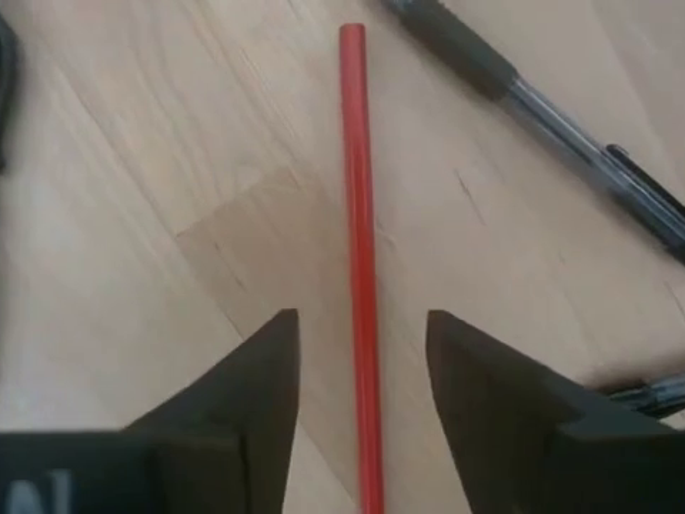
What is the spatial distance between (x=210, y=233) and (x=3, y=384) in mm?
85

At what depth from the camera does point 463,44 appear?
0.424ft

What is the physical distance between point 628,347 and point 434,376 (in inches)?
3.41

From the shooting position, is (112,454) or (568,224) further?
(568,224)

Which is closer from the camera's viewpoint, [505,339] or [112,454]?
[112,454]

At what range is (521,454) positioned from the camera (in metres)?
0.07

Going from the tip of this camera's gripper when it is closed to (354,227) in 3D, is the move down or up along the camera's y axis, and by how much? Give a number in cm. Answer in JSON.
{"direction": "up", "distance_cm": 2.6}

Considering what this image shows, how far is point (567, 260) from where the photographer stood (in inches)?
5.72

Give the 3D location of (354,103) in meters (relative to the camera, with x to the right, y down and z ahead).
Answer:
(0.003, -0.044, 0.132)

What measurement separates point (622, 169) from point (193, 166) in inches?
5.01

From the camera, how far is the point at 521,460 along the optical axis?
0.07 meters

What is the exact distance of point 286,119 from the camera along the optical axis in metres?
0.14

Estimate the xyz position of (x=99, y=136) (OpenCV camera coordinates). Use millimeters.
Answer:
(-72, -36, 135)

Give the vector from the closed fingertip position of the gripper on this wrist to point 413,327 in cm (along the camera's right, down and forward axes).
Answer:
(1.5, 0.4, 3.8)

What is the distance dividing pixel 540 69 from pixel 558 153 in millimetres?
25

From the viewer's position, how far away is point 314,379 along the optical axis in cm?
14.9

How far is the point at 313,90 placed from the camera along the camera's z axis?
135mm

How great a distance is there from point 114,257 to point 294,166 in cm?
6.2

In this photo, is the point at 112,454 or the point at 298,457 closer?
the point at 112,454

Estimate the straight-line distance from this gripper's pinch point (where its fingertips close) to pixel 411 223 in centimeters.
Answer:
4.5

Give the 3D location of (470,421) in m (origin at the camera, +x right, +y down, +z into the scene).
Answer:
(0.023, 0.029, 0.083)

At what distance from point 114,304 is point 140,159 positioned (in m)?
0.05

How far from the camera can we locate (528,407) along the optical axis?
65 millimetres

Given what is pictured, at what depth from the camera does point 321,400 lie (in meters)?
0.15

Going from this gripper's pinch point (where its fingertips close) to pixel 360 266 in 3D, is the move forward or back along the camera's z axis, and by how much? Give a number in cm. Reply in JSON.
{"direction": "forward", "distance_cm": 3.0}
